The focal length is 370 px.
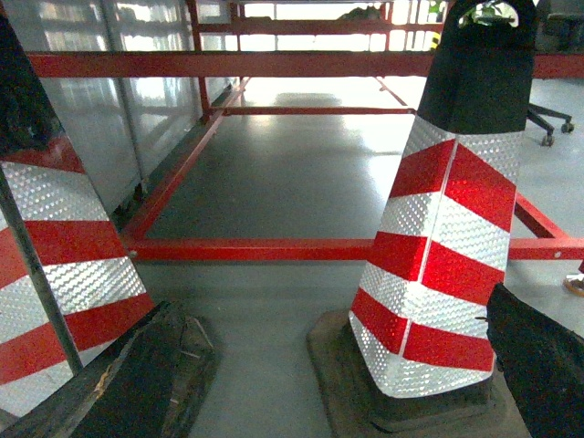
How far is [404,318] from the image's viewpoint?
519mm

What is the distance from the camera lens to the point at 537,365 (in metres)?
0.08

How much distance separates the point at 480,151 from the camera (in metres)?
0.42

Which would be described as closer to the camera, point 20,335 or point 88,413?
point 88,413

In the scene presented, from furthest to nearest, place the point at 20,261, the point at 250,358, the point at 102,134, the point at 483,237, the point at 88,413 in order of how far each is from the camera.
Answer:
1. the point at 102,134
2. the point at 250,358
3. the point at 483,237
4. the point at 20,261
5. the point at 88,413

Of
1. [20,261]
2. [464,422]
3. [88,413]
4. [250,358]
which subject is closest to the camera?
[88,413]

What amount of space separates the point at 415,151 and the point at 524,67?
0.479 feet

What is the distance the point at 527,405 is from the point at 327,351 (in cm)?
68.0

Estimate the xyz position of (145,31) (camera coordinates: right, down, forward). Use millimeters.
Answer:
(-535, -681, 1268)

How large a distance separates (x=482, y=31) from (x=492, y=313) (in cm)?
40.3

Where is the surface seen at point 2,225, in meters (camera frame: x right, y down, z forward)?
(-0.314, -0.002, 0.387)

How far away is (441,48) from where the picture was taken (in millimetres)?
441

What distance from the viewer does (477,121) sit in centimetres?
41.2

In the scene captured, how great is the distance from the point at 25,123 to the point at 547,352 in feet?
1.60

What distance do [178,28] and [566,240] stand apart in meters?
1.67

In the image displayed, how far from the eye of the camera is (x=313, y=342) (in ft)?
2.47

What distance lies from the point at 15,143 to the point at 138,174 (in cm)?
87.8

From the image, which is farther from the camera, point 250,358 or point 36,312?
point 250,358

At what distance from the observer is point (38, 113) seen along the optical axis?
1.331 feet

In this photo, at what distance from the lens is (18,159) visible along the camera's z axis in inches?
15.36

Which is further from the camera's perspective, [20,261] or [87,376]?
[20,261]

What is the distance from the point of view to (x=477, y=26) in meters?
0.40

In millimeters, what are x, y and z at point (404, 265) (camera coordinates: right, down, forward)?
(144, 51, 509)
